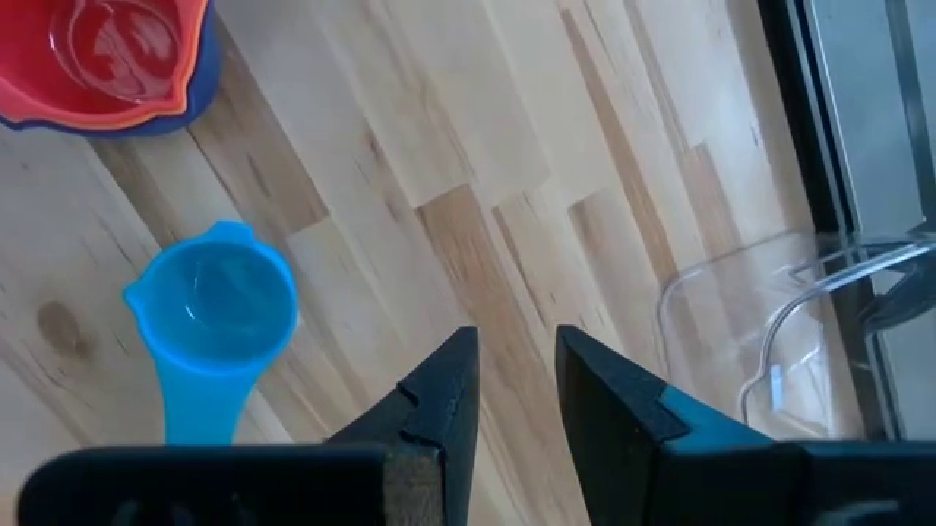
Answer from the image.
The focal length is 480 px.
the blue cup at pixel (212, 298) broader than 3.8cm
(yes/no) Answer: yes
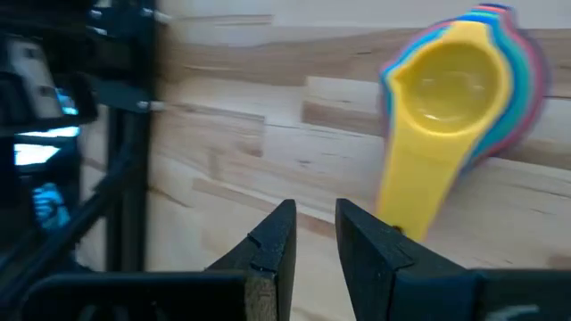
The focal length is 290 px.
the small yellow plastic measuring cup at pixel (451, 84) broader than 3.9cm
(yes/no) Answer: yes
